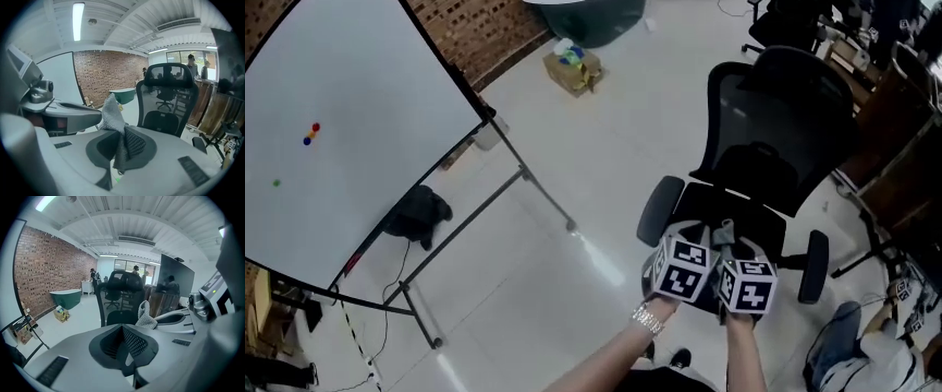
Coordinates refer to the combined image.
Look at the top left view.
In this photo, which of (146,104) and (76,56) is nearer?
(146,104)

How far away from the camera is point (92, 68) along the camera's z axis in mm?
1894

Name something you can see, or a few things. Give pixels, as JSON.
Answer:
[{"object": "grey knitted cloth", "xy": [113, 114]}]

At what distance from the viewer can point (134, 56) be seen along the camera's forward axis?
2.99 metres

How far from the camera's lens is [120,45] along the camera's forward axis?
2.28 meters

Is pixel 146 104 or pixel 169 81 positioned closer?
pixel 169 81

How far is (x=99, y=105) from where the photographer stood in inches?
92.56

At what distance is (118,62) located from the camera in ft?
8.18

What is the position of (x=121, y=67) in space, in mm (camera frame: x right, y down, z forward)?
(-65, -1452, 2640)

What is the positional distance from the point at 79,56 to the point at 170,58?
4867 mm

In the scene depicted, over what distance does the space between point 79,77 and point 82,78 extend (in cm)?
12.8

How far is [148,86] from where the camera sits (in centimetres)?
45.3

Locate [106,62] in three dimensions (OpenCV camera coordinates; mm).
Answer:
(-691, -1477, 2140)

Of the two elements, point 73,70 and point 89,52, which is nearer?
point 73,70

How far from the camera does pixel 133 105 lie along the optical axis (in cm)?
218.4

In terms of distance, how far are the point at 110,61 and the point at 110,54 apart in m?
0.33

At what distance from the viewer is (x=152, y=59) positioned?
11.835 ft

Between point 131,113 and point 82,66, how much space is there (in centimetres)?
232.5
